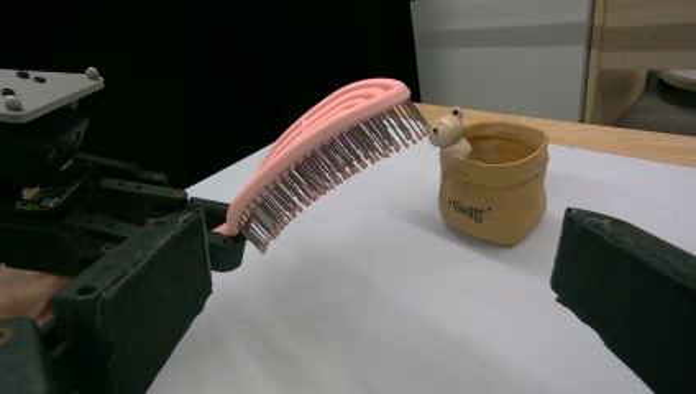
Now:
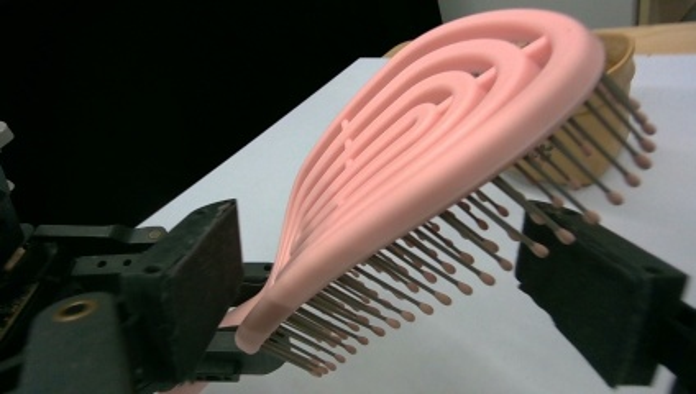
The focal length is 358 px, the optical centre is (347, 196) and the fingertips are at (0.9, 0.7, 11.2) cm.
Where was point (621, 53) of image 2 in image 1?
[539, 143]
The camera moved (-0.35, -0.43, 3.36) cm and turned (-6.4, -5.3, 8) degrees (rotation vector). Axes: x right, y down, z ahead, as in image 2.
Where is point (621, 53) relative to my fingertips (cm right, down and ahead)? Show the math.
In image 1: (539, 143)
Lens distortion: small
Without the rotation = (539, 143) rotated by (6.4, 5.3, -8) degrees = (577, 66)
Disparity in x = 577 - 621 = -44 px
Pixels from centre = 577 - 347 = 230 px
Depth = (focal length * move right - pixels from centre * move ahead) / disparity = (358 * (-0.35) - 230 * 3.36) / (-44) = (-125.3 - 772.8) / (-44) = -898.1 / (-44) = 20.4 cm
Right of the camera: about 15.8 cm
Down from the camera: about -8.3 cm
From the fingertips = (right, down, depth) - fingertips = (15.8, -8.3, 20.4) - (0.9, 0.7, 11.2) = (14.9, -9.0, 9.2) cm
Is that point where the fingertips would close? no
